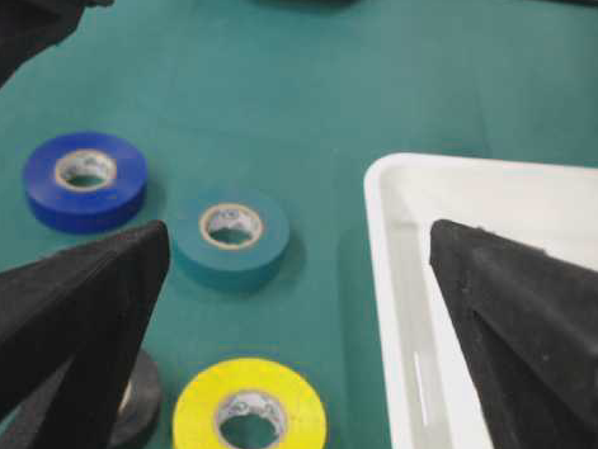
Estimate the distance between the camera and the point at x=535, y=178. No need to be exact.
53 cm from the camera.
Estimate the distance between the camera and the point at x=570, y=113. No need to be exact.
66 cm from the camera.
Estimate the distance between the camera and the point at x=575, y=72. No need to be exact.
70 cm from the camera.
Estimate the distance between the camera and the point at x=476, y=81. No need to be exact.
67 cm from the camera.
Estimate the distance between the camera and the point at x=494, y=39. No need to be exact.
72 cm from the camera.
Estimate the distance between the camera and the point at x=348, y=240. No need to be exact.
52 cm from the camera.
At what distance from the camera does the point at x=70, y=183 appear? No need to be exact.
That's 52 cm.
